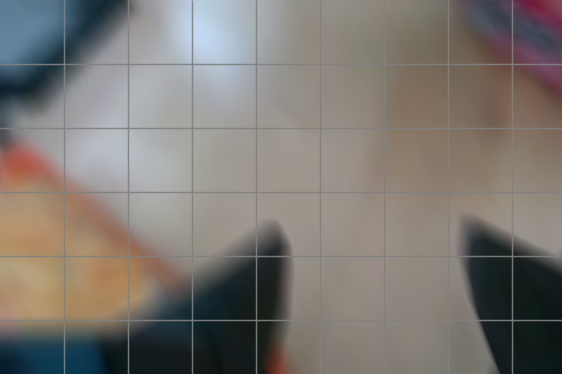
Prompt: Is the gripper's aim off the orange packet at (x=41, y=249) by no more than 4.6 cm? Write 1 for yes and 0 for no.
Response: 0

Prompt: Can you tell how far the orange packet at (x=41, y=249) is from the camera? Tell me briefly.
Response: 11.6 cm.

